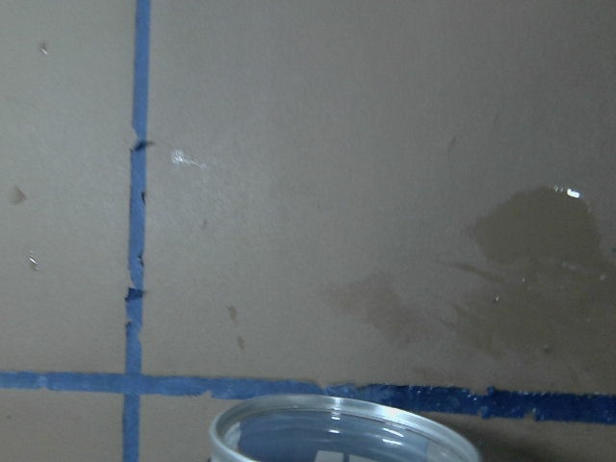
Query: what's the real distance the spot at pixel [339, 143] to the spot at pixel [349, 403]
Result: Roughly 12 centimetres.
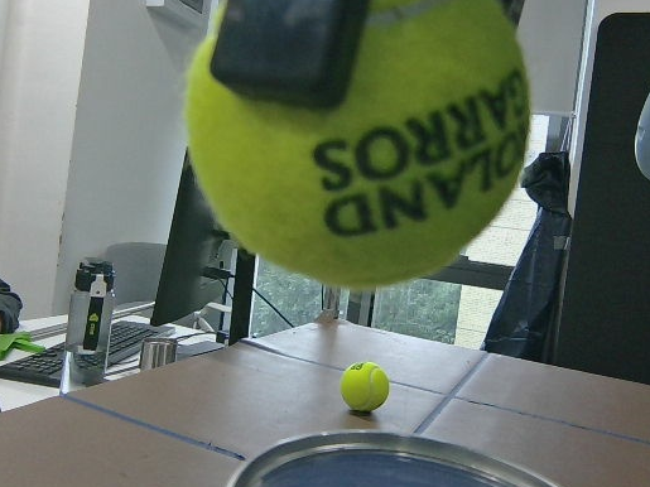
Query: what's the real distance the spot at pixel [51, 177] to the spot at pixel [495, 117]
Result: Roughly 243 centimetres.
